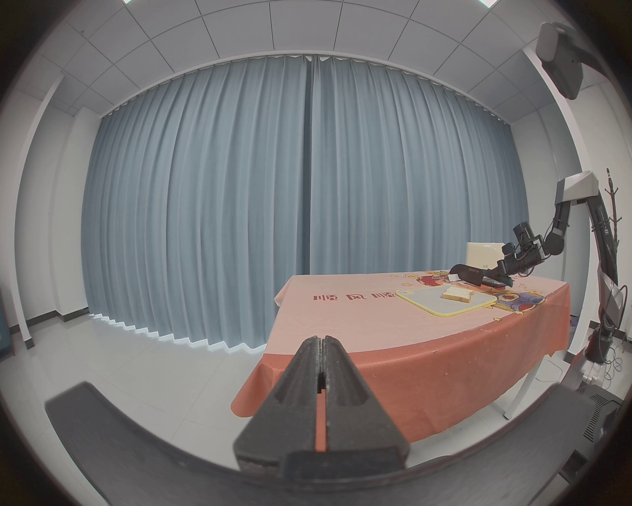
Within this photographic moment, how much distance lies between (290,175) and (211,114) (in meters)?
0.99

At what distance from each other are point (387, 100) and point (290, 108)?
938 mm

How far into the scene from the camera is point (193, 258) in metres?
1.22

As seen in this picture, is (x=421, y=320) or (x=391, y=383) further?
(x=421, y=320)

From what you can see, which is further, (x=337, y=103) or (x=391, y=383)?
(x=337, y=103)

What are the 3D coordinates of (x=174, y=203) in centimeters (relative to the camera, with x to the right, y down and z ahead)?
(-119.1, -41.0, 116.1)

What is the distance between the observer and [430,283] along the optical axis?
568mm

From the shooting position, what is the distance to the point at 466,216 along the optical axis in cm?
132.8

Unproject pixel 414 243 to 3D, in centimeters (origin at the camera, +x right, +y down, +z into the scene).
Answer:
(84.2, -7.4, 133.4)

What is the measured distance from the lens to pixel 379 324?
29.5 centimetres

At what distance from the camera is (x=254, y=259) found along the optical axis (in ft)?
4.12

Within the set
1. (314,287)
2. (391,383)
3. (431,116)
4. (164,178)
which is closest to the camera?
(391,383)

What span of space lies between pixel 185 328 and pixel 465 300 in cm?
191.1

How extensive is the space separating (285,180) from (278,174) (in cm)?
7.3

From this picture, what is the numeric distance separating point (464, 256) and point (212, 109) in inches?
107.89

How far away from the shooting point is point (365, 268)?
4.227ft

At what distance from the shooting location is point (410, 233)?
129.4cm

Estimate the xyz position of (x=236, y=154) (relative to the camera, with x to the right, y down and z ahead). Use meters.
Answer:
(-0.633, -0.789, 1.190)

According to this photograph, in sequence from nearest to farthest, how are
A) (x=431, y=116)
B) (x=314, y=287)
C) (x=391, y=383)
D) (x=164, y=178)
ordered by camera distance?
(x=391, y=383) → (x=314, y=287) → (x=164, y=178) → (x=431, y=116)

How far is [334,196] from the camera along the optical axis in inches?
49.26

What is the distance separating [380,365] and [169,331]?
1931mm

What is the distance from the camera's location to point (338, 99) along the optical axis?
1179mm

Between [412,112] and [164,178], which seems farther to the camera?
[412,112]
